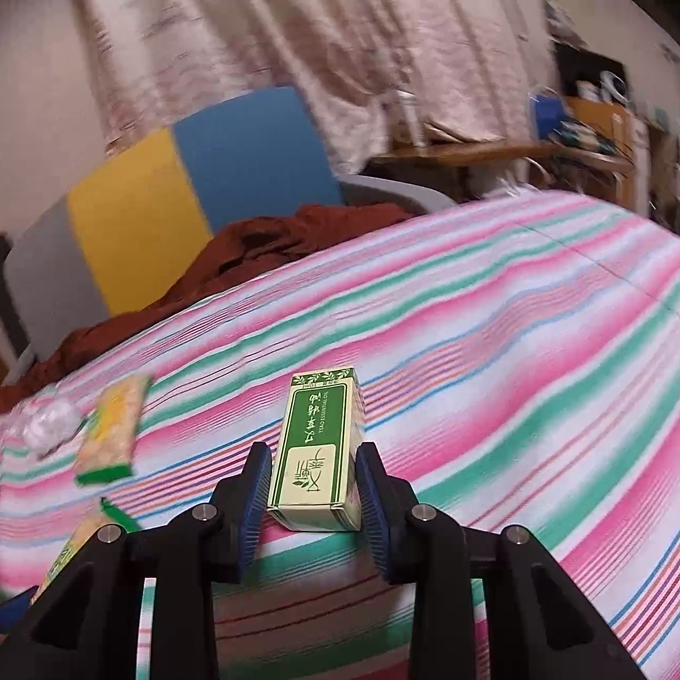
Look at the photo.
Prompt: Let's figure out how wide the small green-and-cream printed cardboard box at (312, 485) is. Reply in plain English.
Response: Measured across, the small green-and-cream printed cardboard box at (312, 485) comes to 31 millimeters.

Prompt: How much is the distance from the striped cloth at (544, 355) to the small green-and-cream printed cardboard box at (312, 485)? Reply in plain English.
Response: Between the striped cloth at (544, 355) and the small green-and-cream printed cardboard box at (312, 485), the distance is 150 millimeters.

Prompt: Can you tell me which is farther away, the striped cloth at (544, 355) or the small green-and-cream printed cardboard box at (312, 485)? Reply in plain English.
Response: Given the striped cloth at (544, 355) and the small green-and-cream printed cardboard box at (312, 485), the farther one from the lens is the striped cloth.

